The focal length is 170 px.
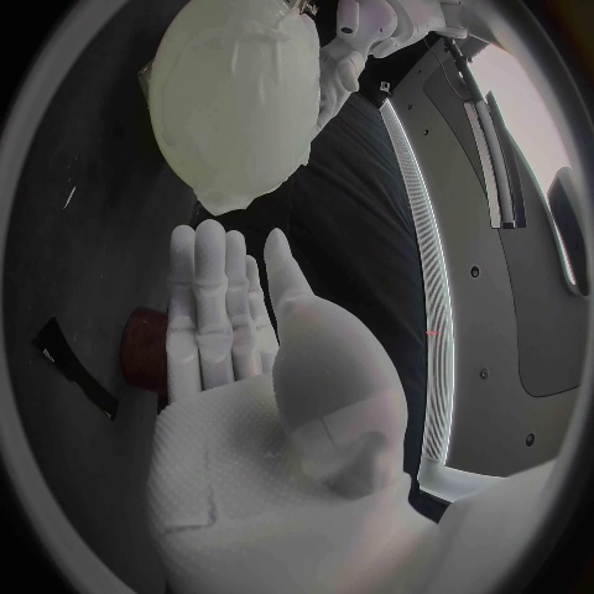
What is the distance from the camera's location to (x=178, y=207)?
0.235 m

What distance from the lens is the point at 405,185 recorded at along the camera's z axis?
54.01 inches

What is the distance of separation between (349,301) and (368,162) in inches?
40.46

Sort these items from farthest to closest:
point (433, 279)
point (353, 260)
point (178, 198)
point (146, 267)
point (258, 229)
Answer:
1. point (433, 279)
2. point (353, 260)
3. point (258, 229)
4. point (178, 198)
5. point (146, 267)

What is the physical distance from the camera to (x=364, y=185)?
1.073 m

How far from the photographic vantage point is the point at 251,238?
2.350 ft

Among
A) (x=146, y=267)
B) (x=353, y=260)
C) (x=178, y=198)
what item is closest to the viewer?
(x=146, y=267)

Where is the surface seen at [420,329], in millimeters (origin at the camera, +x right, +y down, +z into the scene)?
(1043, 218, 1115)

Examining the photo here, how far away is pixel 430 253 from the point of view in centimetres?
118.6

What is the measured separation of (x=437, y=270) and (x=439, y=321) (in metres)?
0.353

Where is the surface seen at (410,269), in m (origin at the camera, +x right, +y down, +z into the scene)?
(0.962, -0.178, 1.154)

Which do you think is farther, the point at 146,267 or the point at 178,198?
the point at 178,198

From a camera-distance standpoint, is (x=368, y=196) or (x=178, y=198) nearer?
(x=178, y=198)

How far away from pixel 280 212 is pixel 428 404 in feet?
5.588

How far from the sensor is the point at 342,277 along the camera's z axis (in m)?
0.869

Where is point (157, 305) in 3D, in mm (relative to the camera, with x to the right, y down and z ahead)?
(-230, 12, 230)

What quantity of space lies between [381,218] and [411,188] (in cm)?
72.4

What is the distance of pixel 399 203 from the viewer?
4.081 ft

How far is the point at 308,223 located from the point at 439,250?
1.242 meters

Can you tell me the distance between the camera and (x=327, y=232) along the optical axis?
0.870 m

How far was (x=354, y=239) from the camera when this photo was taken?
0.940 metres

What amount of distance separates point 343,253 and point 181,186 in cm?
82.4
